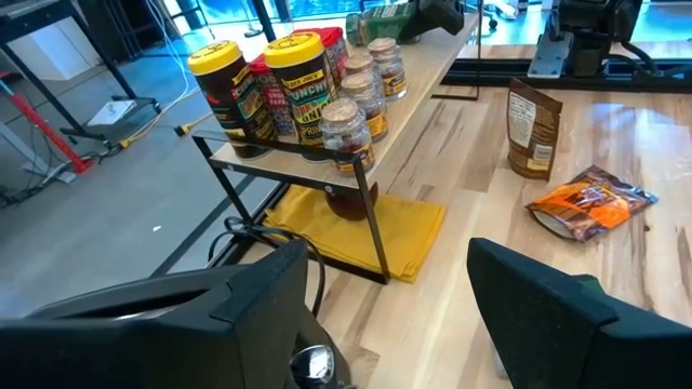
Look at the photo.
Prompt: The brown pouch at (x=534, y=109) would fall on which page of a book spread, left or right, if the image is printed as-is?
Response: right

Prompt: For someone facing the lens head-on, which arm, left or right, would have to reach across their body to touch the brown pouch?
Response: right

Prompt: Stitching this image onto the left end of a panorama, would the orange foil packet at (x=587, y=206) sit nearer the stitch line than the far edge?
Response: yes

